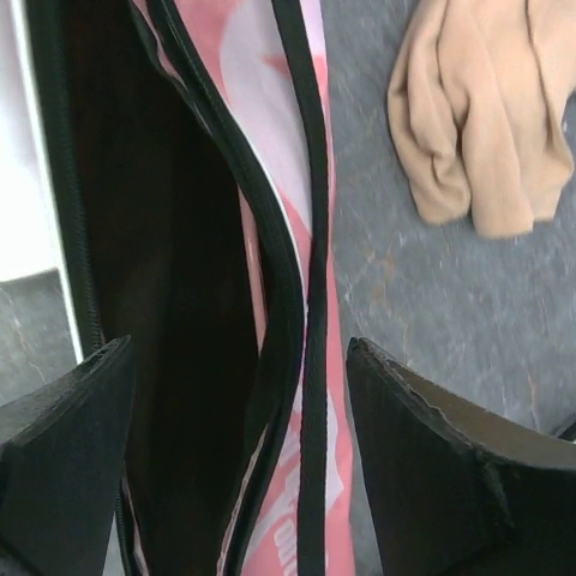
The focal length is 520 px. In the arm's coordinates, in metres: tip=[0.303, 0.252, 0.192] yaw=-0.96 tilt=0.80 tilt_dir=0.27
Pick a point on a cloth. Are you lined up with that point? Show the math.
Cloth: pixel (498, 57)
Spot straight below the gripper: (149, 277)
Gap right in the image ≈ 0.214 m
Gap up in the image ≈ 0.136 m
Image right, in the arm's axes = (cos(yaw), sin(yaw)) = (cos(-0.96), sin(-0.96)) = (0.574, -0.819)
Image up, in the arm's axes = (-sin(yaw), cos(yaw)) = (0.819, 0.574)
Move = gap right * image right + gap up * image up = 0.214 * (0.574, -0.819) + 0.136 * (0.819, 0.574) = (0.234, -0.097) m
Goal = tip + move = (0.303, 0.252) + (0.234, -0.097) = (0.537, 0.155) m
Distance to move = sqrt(0.234^2 + (-0.097)^2) = 0.253 m
Lined up (within 0.02 m)? 0.253 >= 0.02, so no
